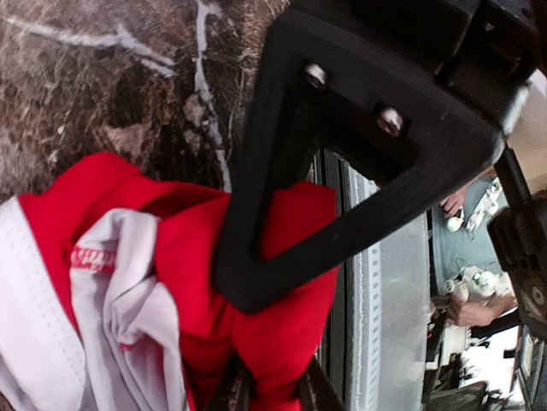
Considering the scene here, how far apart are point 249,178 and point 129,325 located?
4.8 centimetres

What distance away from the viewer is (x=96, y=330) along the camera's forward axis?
0.063 meters

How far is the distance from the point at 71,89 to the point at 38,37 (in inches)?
0.90

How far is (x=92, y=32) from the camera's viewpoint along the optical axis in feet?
0.258

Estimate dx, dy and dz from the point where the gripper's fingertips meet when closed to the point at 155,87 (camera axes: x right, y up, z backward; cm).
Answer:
(-4.5, 9.9, -0.7)

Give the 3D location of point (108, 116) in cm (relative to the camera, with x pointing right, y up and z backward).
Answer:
(-5.2, 3.0, -8.4)

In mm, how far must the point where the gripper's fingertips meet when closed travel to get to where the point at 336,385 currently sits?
134

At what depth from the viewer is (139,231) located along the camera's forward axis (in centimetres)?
6.7

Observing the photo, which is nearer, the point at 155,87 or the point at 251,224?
the point at 251,224

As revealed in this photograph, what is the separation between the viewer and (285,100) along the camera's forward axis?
6.5cm

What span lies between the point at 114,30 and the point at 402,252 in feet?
1.286

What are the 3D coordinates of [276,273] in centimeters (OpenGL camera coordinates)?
(0.2, -1.6, -7.0)

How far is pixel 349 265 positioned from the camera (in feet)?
0.720

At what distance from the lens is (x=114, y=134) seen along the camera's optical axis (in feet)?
0.281

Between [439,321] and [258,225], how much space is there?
2.936ft

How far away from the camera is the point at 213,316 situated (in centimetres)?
7.4

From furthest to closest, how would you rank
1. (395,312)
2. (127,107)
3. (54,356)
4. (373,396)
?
(395,312), (373,396), (127,107), (54,356)

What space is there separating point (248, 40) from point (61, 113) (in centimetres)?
11.6

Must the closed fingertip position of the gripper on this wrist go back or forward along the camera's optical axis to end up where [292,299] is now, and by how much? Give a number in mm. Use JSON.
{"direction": "back", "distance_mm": 17}

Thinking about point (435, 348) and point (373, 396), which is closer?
point (373, 396)

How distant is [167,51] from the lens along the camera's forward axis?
105 millimetres

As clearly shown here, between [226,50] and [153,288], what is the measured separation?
11.9cm

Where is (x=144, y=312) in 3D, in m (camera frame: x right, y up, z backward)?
(-0.031, -0.026, -0.066)

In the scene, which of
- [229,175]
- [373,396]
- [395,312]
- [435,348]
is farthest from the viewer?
[435,348]

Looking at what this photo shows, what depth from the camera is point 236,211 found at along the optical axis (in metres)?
0.074

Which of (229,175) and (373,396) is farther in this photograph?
(373,396)

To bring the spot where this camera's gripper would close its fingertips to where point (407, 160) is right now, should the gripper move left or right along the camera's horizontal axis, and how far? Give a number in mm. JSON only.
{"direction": "right", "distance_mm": 29}
